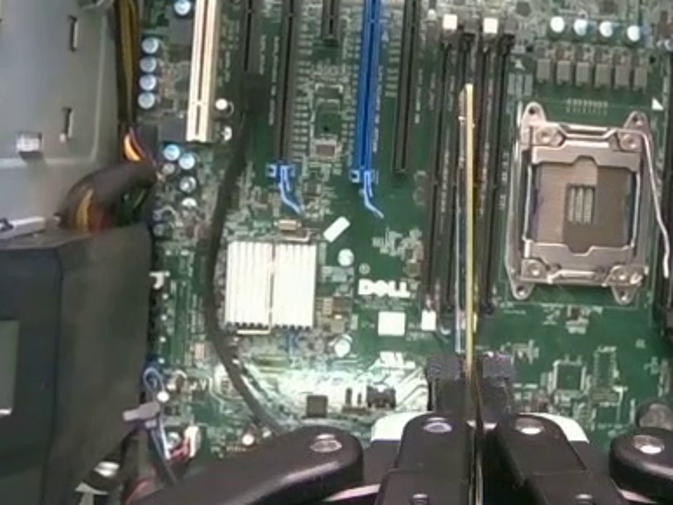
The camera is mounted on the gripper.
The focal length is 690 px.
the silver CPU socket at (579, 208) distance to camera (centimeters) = 36.2
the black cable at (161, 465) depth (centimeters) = 26.3
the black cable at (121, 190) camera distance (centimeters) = 28.4
